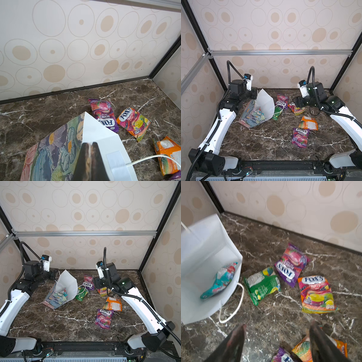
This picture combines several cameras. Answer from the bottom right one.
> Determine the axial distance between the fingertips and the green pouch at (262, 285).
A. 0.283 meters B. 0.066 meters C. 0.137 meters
A. 0.283 meters
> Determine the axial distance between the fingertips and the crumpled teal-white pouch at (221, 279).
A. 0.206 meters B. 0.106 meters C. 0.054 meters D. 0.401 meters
A. 0.206 meters
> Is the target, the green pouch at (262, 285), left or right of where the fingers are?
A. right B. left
B. left
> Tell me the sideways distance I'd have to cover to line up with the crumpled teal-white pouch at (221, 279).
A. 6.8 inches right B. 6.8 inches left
B. 6.8 inches left
